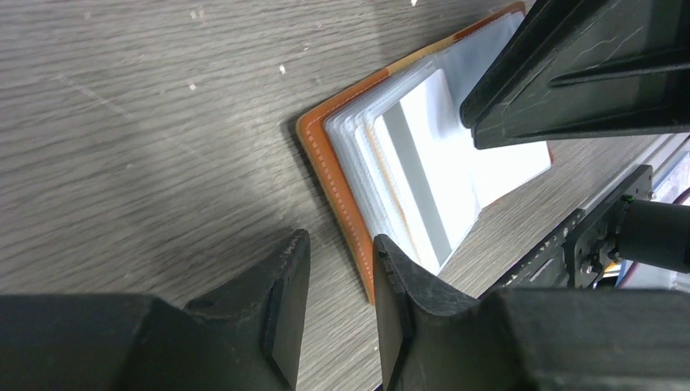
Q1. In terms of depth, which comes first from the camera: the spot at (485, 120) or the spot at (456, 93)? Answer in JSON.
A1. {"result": "spot at (485, 120)"}

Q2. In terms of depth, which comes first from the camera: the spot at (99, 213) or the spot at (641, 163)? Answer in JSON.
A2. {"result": "spot at (99, 213)"}

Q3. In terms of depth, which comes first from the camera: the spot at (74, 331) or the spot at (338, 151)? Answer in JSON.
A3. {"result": "spot at (74, 331)"}

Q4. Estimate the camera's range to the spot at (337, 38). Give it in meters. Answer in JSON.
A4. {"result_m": 0.146}

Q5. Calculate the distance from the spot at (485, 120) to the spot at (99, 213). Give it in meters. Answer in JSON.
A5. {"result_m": 0.143}

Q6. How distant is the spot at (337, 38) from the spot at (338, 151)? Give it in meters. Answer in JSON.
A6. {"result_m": 0.048}

